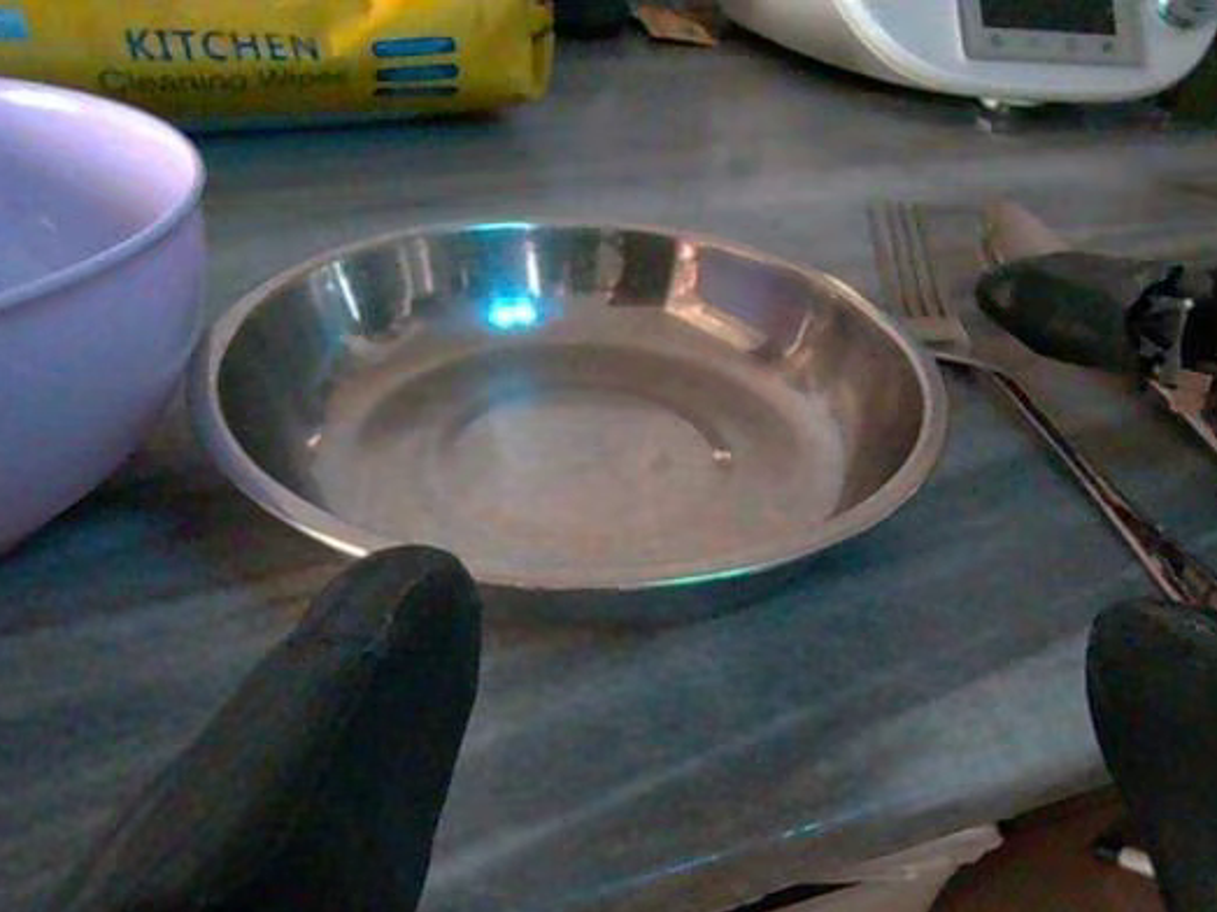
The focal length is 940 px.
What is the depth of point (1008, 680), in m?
0.182
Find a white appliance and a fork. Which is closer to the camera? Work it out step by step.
White appliance: at (1020, 52), depth ~ 51.1 cm
Fork: at (915, 291), depth ~ 30.7 cm
Compare the depths: 30.7 < 51.1
Answer: fork
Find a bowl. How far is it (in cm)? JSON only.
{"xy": [84, 187], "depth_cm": 19.6}
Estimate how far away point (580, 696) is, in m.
0.167
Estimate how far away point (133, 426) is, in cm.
16.9
